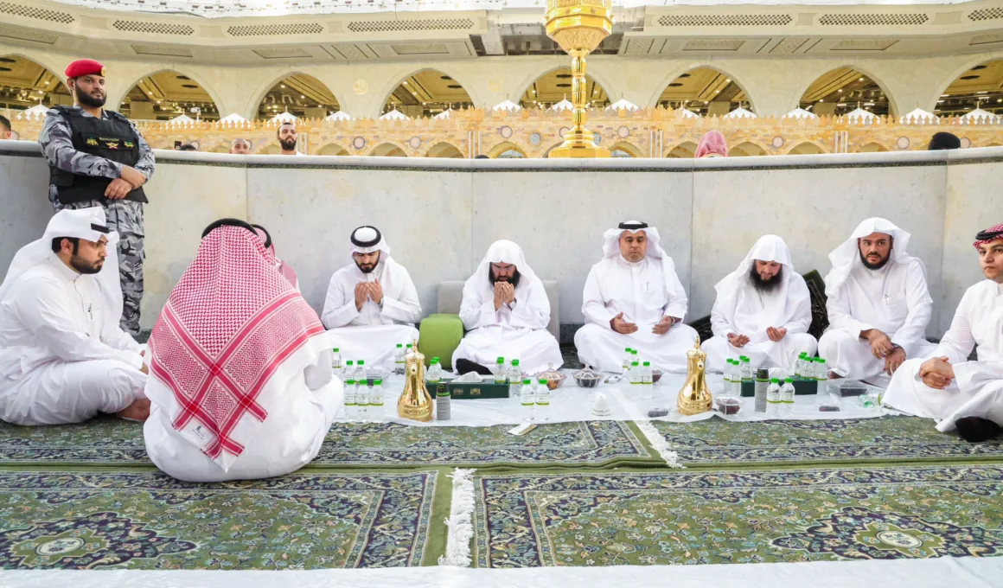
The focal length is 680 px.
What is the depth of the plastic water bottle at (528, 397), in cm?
285.2
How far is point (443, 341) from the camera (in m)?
3.71
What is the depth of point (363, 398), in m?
2.78
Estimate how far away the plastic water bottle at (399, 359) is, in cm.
373.2
